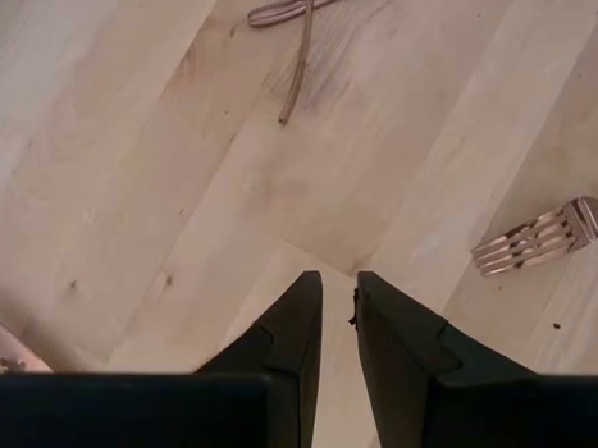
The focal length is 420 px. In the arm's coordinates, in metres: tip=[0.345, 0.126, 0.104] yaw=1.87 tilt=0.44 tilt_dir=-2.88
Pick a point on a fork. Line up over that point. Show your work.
Fork: pixel (555, 234)
Where the gripper would land: (321, 277)
Offset right in the picture ≈ 0.124 m
Offset up in the picture ≈ 0.021 m
Picture right, in the arm's axes = (cos(yaw), sin(yaw)) = (cos(1.87), sin(1.87)) = (-0.295, 0.956)
Picture up, in the arm's axes = (-sin(yaw), cos(yaw)) = (-0.956, -0.295)
Move = offset right × picture right + offset up × picture up = 0.124 × (-0.295, 0.956) + 0.021 × (-0.956, -0.295) = (-0.057, 0.112) m
Target = tip + move = (0.345, 0.126) + (-0.057, 0.112) = (0.288, 0.238) m
Distance to move = √((-0.057)² + 0.112²) = 0.126 m
Lined up already (within 0.02 m)? 0.126 ≥ 0.02, so no
